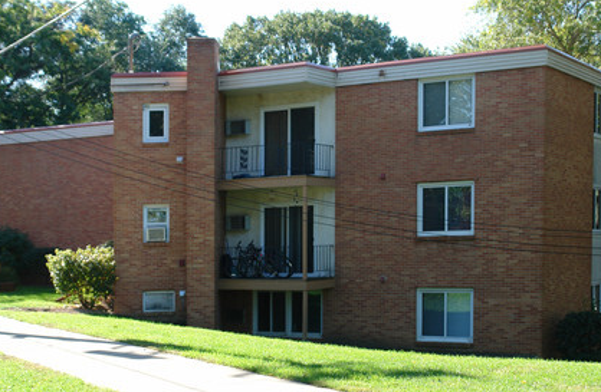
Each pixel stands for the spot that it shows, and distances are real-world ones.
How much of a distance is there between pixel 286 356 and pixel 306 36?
43.3 meters

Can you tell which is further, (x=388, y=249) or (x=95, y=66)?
(x=95, y=66)

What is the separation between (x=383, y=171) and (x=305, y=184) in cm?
200

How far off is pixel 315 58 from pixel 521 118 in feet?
117

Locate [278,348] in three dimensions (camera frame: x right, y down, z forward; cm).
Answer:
(-37, 258, 1417)

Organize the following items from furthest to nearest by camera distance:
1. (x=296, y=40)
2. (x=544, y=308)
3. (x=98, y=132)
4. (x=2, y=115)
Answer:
(x=296, y=40) > (x=2, y=115) > (x=98, y=132) > (x=544, y=308)

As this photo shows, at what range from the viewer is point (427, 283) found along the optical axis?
20.7 m

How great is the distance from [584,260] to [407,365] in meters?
11.2

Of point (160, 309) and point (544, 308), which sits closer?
point (544, 308)

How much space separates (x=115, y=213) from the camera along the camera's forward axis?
23.8m

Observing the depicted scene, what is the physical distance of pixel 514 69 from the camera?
1970 cm

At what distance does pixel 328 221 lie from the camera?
2219cm

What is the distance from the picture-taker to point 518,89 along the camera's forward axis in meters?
19.7

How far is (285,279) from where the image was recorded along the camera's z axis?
21492mm

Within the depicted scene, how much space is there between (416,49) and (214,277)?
3780 cm

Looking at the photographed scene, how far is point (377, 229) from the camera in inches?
841

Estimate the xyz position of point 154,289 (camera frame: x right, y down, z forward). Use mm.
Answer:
(-4007, 2569, 23174)

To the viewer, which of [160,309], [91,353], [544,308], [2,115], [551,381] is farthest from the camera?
[2,115]

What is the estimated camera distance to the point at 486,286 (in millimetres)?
19941

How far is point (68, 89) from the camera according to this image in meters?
42.1

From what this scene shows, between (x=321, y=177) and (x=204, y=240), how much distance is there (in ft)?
11.9

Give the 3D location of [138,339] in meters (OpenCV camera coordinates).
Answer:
(-2.92, 2.60, 15.23)
